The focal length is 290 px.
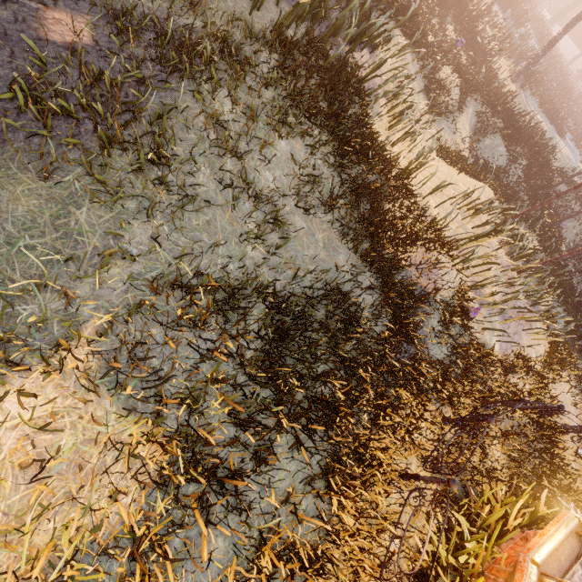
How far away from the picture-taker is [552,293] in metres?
12.2

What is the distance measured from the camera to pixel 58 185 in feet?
10.1

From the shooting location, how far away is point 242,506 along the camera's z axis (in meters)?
3.38

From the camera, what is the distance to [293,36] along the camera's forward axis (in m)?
6.32

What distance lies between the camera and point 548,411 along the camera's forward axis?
8586mm

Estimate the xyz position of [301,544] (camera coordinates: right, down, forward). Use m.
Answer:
(0.14, 3.37, 3.87)

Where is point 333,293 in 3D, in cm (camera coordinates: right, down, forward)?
(76, 4, 524)

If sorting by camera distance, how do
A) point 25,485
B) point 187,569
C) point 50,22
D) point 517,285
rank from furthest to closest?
1. point 517,285
2. point 50,22
3. point 187,569
4. point 25,485

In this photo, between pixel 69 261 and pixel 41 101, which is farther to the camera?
pixel 41 101

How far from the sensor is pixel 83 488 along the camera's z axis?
2322mm

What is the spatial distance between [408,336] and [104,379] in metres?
6.39

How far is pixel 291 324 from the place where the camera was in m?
4.62

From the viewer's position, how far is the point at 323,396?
5023mm

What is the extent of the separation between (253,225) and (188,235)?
126cm

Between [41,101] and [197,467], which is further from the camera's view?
[41,101]

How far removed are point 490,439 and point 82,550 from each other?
952 cm

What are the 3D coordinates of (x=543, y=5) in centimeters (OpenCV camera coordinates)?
(6200, -7027, 7150)

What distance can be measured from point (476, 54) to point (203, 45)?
2354 centimetres

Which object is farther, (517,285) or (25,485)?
(517,285)

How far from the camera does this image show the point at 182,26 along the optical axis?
487cm

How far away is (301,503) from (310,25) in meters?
9.89

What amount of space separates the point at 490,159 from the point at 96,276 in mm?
20644

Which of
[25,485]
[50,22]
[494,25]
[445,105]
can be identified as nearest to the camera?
[25,485]
